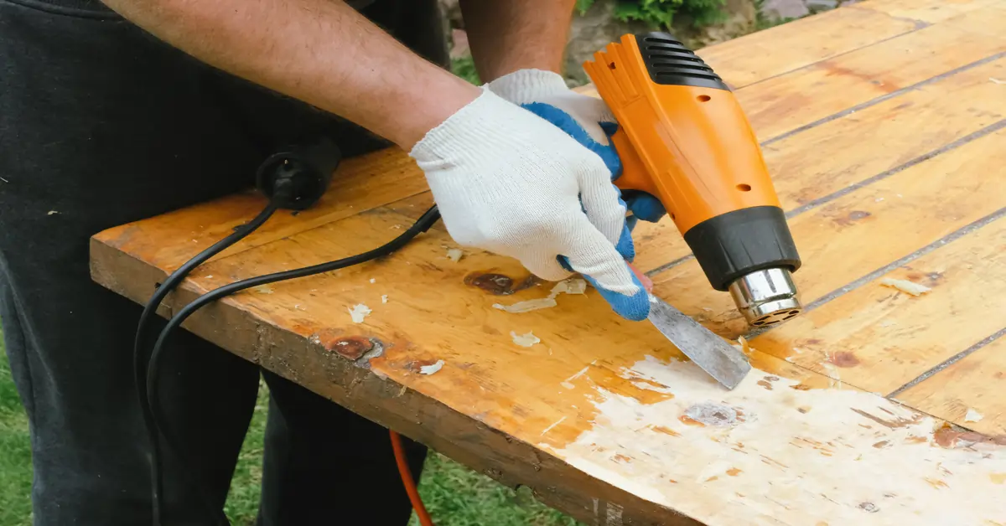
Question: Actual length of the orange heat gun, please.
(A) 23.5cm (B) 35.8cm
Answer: (A)

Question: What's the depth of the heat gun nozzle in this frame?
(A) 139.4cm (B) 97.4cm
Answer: (B)

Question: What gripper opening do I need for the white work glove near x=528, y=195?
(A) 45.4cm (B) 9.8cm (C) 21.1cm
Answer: (B)

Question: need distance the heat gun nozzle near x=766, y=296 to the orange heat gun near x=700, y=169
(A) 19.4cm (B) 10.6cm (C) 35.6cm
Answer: (B)

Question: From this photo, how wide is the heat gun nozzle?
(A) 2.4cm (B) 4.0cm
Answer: (B)

